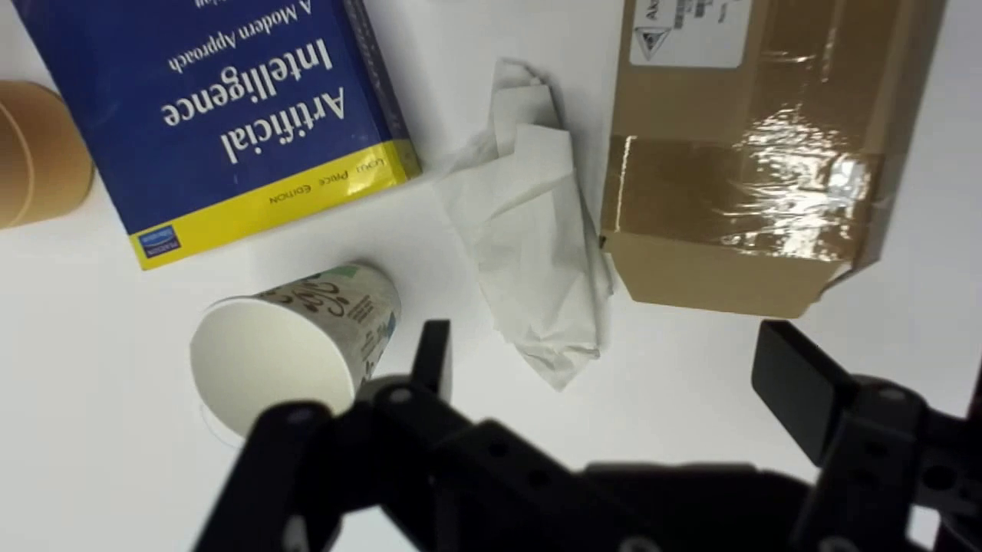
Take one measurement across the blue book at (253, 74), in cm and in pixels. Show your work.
Physical size ≈ 18.3 cm
Edges: (83, 135), (372, 33)
Apparent size = √((372 - 83)² + (135 - 33)²) = 306 px
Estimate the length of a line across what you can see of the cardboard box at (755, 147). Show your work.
Physical size ≈ 14.7 cm
Edges: (612, 133), (904, 163)
Apparent size = √((904 - 612)² + (163 - 133)²) = 294 px
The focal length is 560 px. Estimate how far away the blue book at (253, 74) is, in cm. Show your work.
Depth = focal length × physical size / apparent size = 560 × 18.3 / 306 = 33.5 cm
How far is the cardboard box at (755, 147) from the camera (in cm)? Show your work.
Depth = focal length × physical size / apparent size = 560 × 14.7 / 294 = 28.0 cm
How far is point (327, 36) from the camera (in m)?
0.295
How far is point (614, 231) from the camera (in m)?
0.307
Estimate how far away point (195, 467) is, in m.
0.463
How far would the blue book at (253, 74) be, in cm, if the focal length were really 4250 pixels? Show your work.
Depth = focal length × physical size / apparent size = 4250 × 18.3 / 306 = 254.2 cm
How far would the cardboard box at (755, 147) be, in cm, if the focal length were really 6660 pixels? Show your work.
Depth = focal length × physical size / apparent size = 6660 × 14.7 / 294 = 333.0 cm
